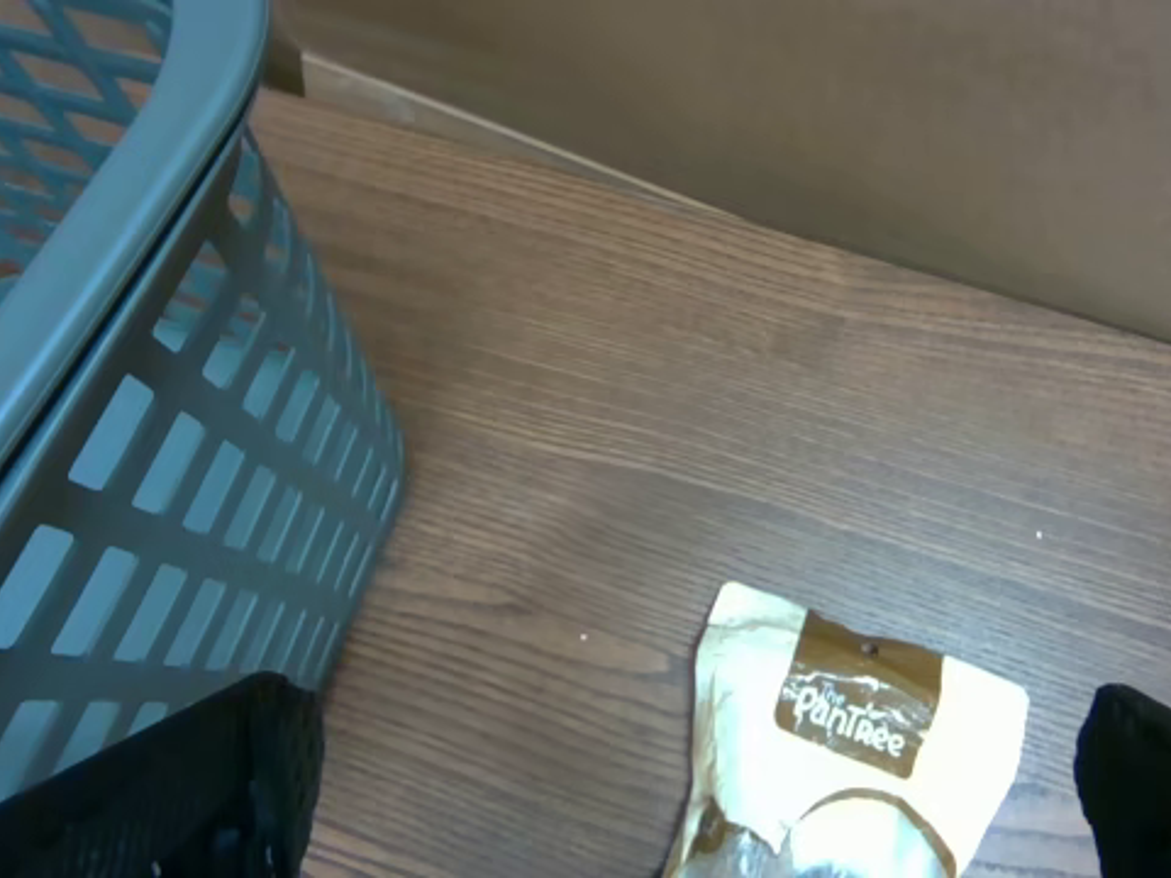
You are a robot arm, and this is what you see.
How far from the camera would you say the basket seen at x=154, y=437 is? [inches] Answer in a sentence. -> The camera sees the basket seen at x=154, y=437 at a depth of 7.3 inches.
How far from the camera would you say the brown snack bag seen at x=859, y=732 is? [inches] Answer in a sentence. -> The camera sees the brown snack bag seen at x=859, y=732 at a depth of 14.0 inches.
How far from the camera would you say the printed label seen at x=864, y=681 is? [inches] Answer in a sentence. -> The camera sees the printed label seen at x=864, y=681 at a depth of 14.3 inches.
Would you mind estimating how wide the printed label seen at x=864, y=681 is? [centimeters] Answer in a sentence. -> The estimated width of the printed label seen at x=864, y=681 is 6.9 centimeters.
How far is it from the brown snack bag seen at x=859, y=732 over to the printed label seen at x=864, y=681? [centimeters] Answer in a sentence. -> The vector from the brown snack bag seen at x=859, y=732 to the printed label seen at x=864, y=681 has a length of 2.3 centimeters.
